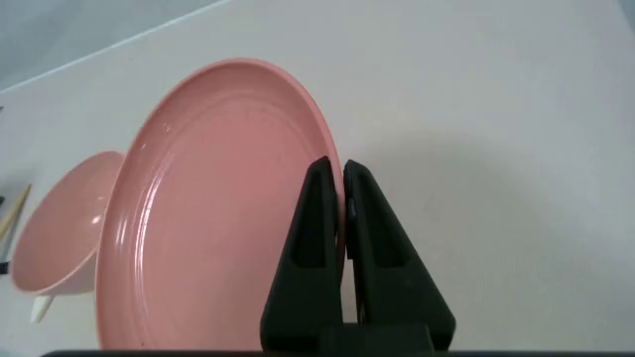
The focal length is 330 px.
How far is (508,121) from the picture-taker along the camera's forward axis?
0.24 meters

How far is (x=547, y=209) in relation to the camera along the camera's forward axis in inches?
7.73

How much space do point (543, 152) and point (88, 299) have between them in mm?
433

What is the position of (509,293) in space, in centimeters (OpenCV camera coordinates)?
(11.3, 6.6, 18.3)

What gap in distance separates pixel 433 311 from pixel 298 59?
370mm

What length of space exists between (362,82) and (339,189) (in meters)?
0.24

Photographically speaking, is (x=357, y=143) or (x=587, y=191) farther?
(x=357, y=143)

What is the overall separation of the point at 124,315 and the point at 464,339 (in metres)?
0.19

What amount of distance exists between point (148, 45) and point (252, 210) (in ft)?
2.12

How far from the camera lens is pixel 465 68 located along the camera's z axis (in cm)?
27.8

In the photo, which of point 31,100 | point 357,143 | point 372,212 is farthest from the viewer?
point 31,100

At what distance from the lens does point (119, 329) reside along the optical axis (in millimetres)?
169

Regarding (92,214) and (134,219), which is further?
(92,214)

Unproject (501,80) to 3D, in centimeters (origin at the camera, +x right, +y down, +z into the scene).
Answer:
(15.2, -7.9, 25.6)

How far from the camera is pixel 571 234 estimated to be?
18.4 centimetres

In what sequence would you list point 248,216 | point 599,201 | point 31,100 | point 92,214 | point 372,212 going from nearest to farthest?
point 372,212 → point 248,216 → point 599,201 → point 92,214 → point 31,100

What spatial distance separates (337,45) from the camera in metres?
0.37

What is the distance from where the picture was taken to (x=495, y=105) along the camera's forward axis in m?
0.25

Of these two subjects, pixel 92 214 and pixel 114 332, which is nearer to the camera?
pixel 114 332

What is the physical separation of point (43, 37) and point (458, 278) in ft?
3.24

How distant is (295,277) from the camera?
74 millimetres

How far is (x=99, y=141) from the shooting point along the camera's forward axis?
1.706ft

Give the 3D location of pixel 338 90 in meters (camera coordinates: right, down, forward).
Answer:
(0.027, -0.091, 0.333)
